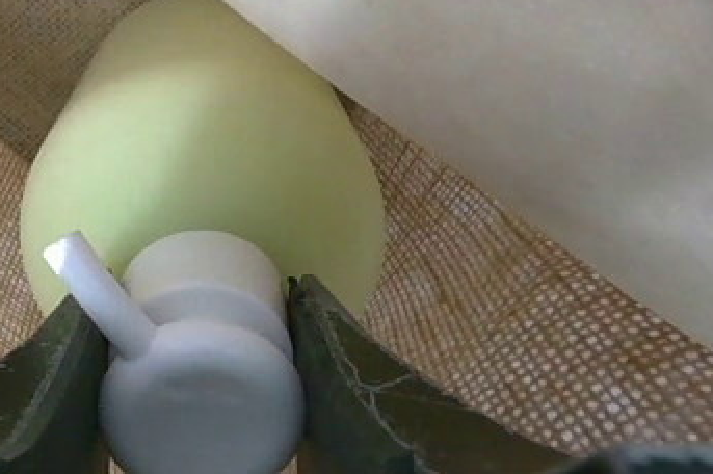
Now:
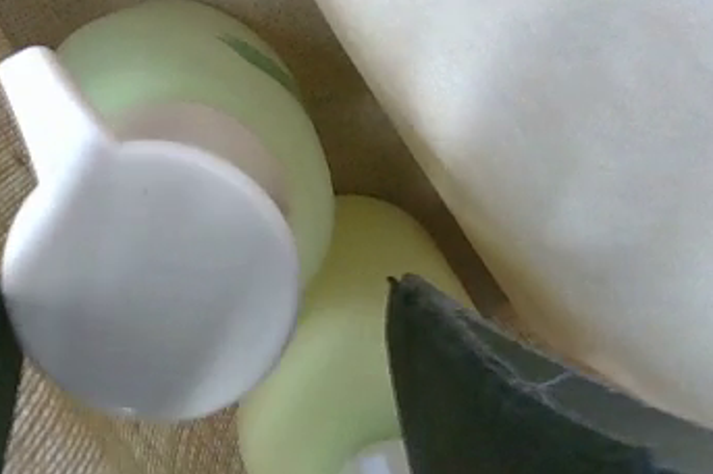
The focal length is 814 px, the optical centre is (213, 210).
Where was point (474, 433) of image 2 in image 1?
on the gripper
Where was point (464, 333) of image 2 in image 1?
on the gripper
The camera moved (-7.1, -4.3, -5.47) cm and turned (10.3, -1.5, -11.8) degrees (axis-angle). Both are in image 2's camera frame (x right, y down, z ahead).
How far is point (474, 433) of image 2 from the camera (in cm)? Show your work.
Same point in image 1: it moves with the camera, so can't triangulate
Estimated depth ≈ 10.3 cm
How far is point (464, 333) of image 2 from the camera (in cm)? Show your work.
Same point in image 1: it moves with the camera, so can't triangulate
Estimated depth ≈ 11.1 cm
